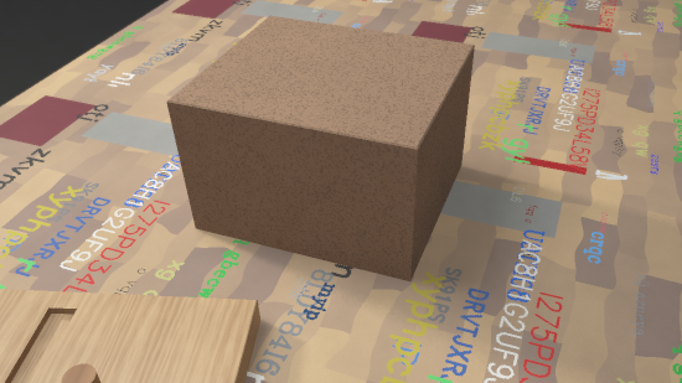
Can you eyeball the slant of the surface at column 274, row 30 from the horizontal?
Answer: 0 degrees
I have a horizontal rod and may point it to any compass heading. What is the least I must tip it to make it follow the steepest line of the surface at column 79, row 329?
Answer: 0 degrees
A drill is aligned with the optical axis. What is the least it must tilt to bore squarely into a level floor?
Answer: 53 degrees
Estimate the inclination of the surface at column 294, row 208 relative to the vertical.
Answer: 0 degrees
